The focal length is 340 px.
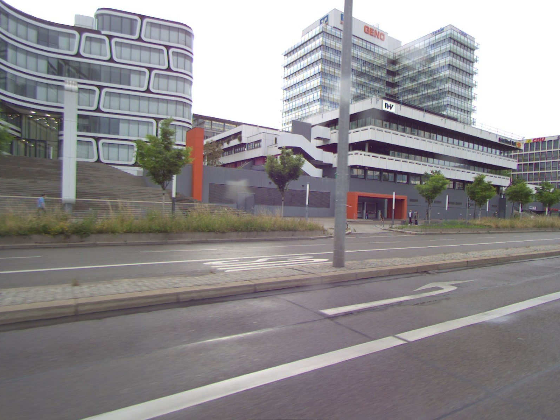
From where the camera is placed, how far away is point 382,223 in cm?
3646

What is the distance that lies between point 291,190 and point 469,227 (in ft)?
73.4

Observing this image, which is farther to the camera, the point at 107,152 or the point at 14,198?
the point at 107,152

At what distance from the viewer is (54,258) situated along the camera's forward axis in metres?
10.1

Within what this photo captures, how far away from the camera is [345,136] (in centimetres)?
851

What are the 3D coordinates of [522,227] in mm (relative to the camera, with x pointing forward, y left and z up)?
(37593, -26935, -1903)

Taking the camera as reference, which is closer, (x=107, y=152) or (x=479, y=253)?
(x=479, y=253)

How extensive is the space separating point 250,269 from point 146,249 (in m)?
6.60

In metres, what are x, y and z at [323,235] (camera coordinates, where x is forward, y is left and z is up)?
(21.77, -2.75, -1.54)

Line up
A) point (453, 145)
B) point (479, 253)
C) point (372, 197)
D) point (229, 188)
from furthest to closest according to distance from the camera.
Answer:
point (453, 145), point (372, 197), point (229, 188), point (479, 253)

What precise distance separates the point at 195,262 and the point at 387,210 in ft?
166

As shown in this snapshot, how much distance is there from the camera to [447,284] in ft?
23.4

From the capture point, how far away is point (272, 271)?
7.32m

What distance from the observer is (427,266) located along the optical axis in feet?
30.8

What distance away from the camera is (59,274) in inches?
301

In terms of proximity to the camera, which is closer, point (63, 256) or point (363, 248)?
point (63, 256)

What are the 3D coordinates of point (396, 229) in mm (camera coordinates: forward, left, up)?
(28821, -9817, -1577)

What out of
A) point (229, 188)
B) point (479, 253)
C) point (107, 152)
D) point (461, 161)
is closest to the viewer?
point (479, 253)

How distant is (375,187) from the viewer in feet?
184

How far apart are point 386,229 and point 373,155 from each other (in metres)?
26.3

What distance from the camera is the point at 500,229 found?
115ft

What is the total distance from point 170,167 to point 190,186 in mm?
20943

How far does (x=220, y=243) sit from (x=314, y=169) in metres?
38.1
